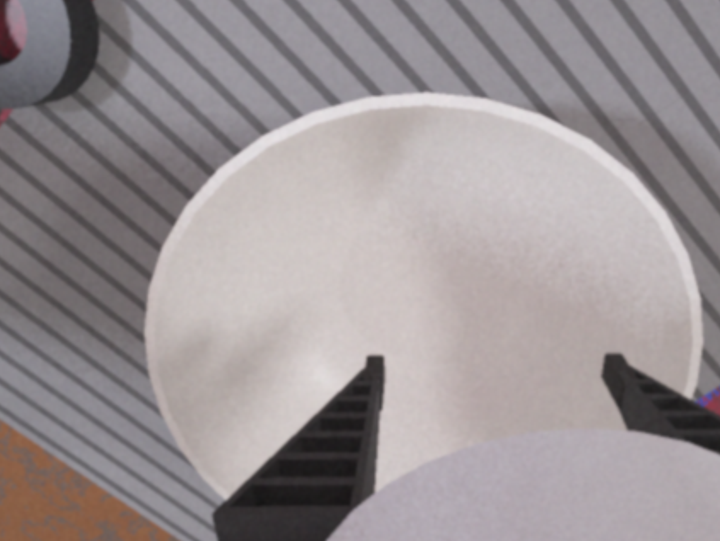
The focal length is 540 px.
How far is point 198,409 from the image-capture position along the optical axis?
8.11 inches

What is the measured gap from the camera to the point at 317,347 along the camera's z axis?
0.249 metres

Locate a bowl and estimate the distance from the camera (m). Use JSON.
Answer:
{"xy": [414, 279], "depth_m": 0.238}

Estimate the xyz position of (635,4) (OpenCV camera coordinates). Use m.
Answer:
(0.101, -0.098, 0.190)

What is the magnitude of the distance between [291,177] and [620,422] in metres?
0.153

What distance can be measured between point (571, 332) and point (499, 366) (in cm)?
3.8

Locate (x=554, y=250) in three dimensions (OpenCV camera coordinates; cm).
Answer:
(7.9, -0.8, 21.4)

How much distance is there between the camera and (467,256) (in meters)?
0.231

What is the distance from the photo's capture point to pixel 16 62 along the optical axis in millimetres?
204

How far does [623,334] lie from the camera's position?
19.9 centimetres

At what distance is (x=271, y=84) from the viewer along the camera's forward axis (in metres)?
0.215

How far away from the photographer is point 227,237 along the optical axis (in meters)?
0.197

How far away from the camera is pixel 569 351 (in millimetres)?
223
